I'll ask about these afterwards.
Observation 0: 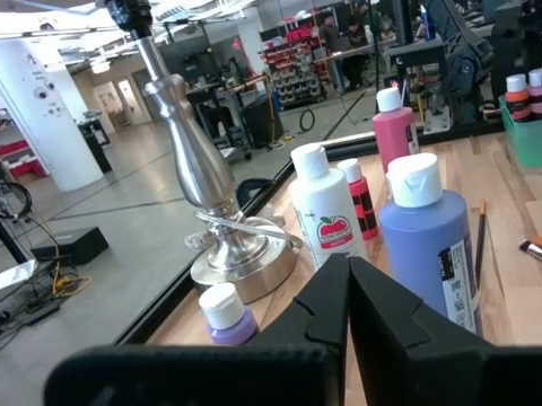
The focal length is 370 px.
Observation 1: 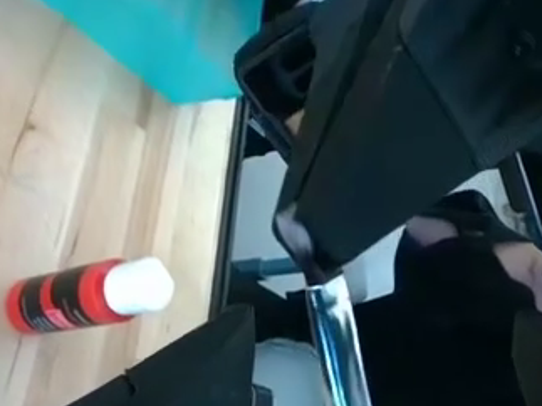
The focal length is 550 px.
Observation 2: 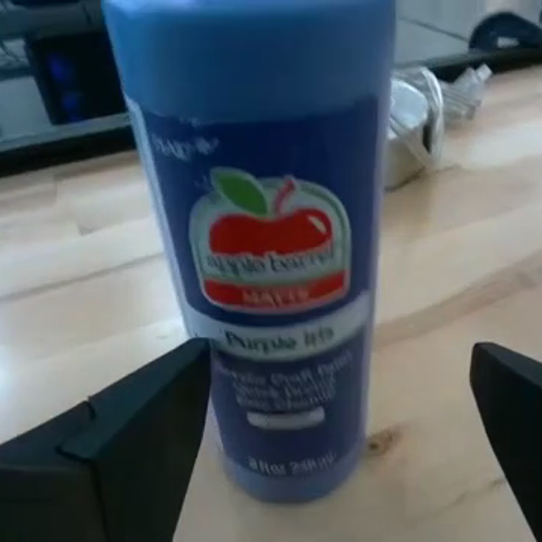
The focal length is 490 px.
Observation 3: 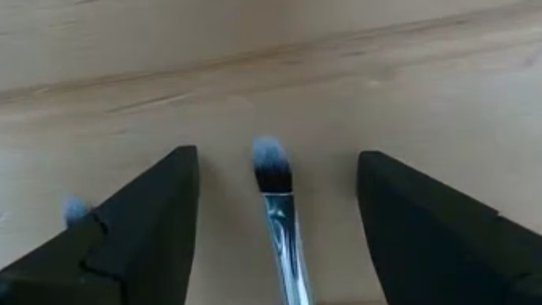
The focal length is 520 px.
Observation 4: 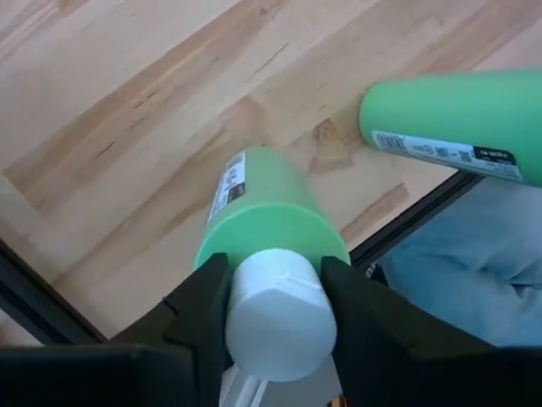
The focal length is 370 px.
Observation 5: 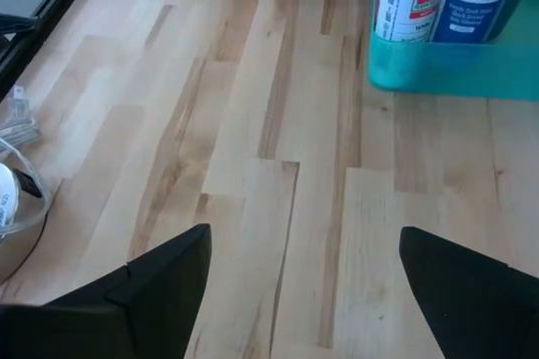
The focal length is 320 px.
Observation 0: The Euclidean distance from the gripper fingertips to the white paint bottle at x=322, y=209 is 19.4 centimetres.
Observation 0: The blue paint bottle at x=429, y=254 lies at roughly 21.0 centimetres from the camera.
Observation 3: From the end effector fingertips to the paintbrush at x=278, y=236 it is 1.3 centimetres.
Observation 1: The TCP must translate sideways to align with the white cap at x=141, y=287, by 10.6 centimetres to the left.
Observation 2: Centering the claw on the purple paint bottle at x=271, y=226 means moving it 1.5 centimetres to the left and 3.3 centimetres up.
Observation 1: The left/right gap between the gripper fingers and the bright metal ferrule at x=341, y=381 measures 0.9 centimetres to the left.
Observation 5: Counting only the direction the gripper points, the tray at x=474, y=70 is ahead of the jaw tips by 22.2 centimetres.
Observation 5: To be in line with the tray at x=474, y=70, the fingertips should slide 17.4 centimetres to the right.
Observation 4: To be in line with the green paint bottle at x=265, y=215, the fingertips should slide 0.3 centimetres to the left.
